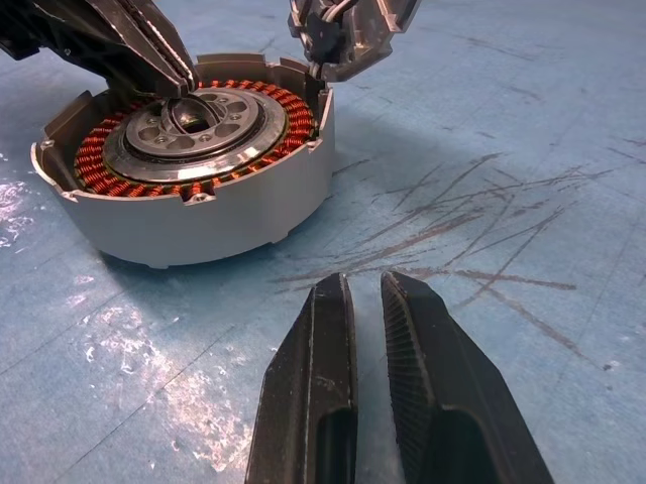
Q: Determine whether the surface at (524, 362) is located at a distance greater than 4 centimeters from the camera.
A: Yep.
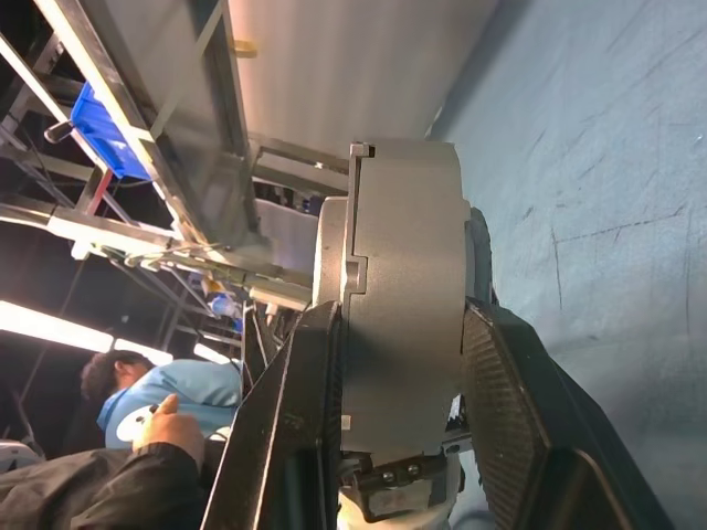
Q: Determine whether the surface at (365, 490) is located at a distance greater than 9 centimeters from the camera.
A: Yep.
